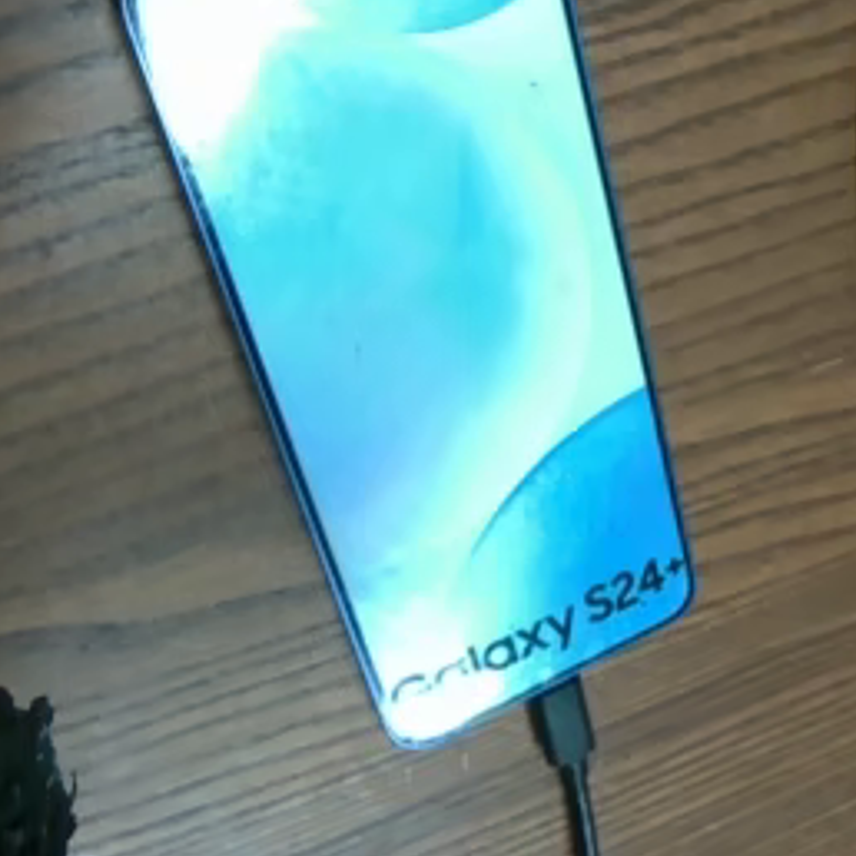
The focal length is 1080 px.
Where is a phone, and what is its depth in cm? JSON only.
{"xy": [353, 31], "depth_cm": 18.0}
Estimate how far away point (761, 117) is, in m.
0.232
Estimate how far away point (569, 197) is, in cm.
20.6
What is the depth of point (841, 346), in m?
0.259
